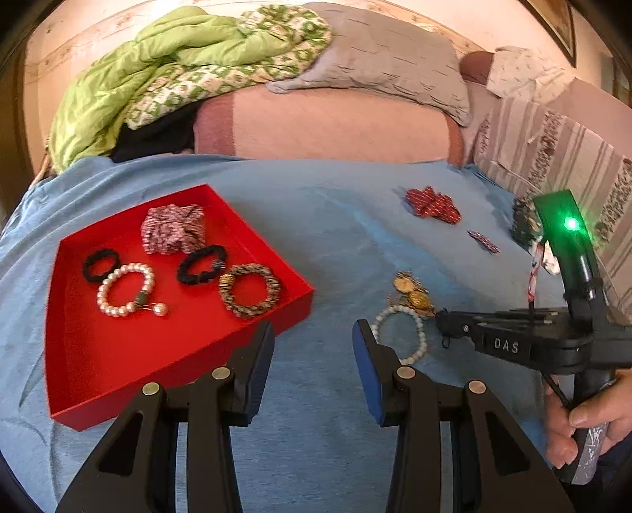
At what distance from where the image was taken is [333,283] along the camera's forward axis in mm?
241

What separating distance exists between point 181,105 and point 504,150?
90.7cm

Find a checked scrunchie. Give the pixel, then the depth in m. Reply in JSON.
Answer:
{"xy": [173, 229], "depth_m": 0.224}

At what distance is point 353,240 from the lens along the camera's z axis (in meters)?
0.297

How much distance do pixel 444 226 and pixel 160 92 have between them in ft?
2.233

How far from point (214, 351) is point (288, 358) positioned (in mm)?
58

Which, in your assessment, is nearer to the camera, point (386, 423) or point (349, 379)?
point (386, 423)

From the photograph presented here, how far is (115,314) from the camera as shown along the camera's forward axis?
16.2cm

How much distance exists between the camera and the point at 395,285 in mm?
245

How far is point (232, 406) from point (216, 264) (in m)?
0.180

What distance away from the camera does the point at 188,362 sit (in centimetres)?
13.2

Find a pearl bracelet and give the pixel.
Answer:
(126,290)

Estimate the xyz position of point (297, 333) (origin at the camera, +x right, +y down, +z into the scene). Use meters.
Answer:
(-0.014, 0.057, 0.193)

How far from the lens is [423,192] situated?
0.380 m

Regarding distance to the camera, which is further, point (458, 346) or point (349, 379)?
point (458, 346)

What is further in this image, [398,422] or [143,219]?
[143,219]

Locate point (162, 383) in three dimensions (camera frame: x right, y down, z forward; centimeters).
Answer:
(-10.1, 7.9, 12.4)

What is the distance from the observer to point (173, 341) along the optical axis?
0.166 metres

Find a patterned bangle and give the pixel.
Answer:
(249, 290)

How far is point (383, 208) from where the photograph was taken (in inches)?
14.51

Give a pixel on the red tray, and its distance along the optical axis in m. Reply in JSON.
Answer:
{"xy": [118, 355], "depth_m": 0.142}
